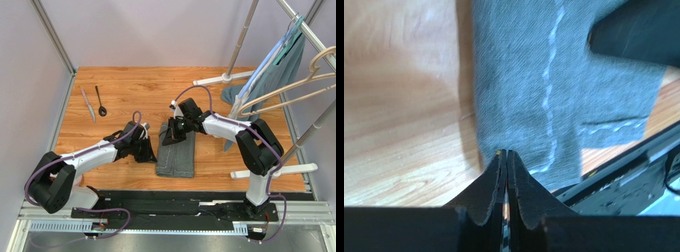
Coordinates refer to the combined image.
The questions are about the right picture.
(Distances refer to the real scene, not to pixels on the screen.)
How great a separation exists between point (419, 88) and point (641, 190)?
35.6cm

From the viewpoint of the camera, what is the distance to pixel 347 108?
13.2cm

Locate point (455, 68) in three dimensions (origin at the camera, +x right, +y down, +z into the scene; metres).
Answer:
(-0.031, -0.031, 0.153)

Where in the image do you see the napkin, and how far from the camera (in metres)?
(533,61), 0.179 metres

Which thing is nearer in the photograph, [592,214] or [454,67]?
[454,67]

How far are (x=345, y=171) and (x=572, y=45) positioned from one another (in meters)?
0.157

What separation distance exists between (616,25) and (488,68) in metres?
0.082

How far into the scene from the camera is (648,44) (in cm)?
9.7

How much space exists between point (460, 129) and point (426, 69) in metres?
0.045

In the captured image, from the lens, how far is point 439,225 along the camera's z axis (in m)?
0.032

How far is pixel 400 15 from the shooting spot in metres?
0.125

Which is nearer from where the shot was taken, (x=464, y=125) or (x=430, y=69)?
(x=430, y=69)

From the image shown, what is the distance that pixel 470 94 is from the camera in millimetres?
166

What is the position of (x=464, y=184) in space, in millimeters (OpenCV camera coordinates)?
(-34, 42, 201)

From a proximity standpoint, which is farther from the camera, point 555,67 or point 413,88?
point 555,67

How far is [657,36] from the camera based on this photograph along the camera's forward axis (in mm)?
94

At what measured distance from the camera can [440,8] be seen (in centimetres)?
13.3

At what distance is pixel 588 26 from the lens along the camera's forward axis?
18.6cm
